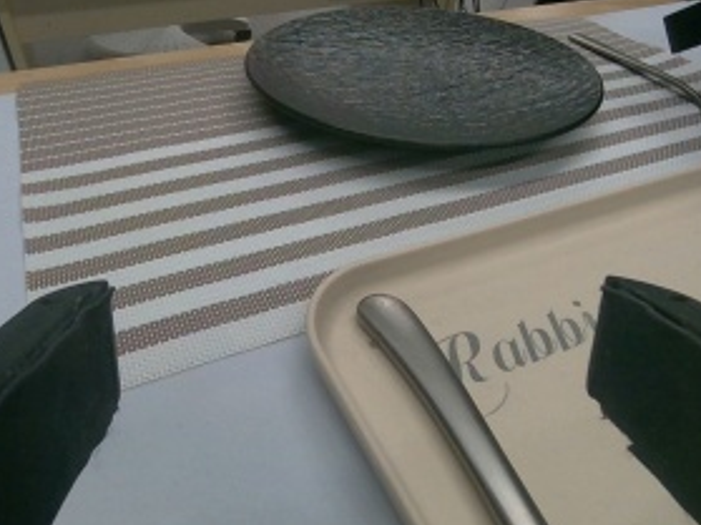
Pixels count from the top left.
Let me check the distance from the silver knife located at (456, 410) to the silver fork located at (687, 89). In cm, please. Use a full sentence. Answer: The estimated distance from the silver fork located at (687, 89) to the silver knife located at (456, 410) is 32.3 cm.
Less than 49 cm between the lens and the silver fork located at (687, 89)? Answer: yes
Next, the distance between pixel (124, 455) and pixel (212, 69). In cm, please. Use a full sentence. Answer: The actual distance between pixel (124, 455) and pixel (212, 69) is close to 28.9 cm.
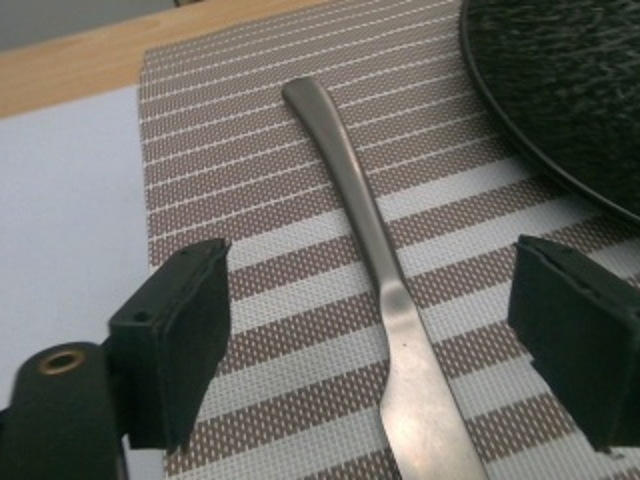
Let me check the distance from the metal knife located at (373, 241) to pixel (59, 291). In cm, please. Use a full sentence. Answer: The estimated distance from pixel (59, 291) to the metal knife located at (373, 241) is 11.1 cm.
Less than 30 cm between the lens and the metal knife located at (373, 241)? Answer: yes
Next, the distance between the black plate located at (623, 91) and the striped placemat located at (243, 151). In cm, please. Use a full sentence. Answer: The actual distance between the black plate located at (623, 91) and the striped placemat located at (243, 151) is close to 14.6 cm.
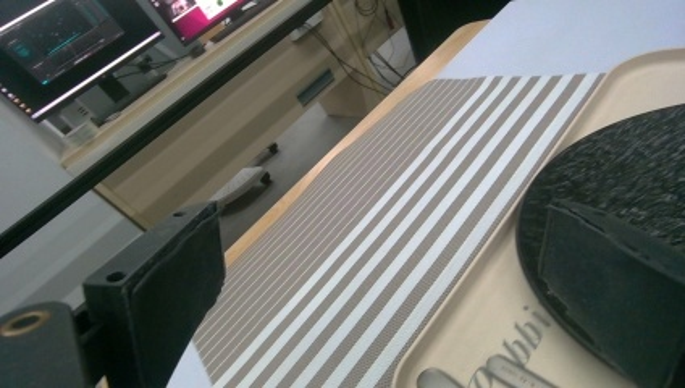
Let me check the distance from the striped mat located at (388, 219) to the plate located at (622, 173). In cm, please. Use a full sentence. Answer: The estimated distance from the plate located at (622, 173) to the striped mat located at (388, 219) is 18.5 cm.
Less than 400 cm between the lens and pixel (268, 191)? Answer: yes
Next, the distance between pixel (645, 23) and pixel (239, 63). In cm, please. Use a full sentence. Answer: The actual distance between pixel (645, 23) and pixel (239, 63) is close to 94.9 cm.
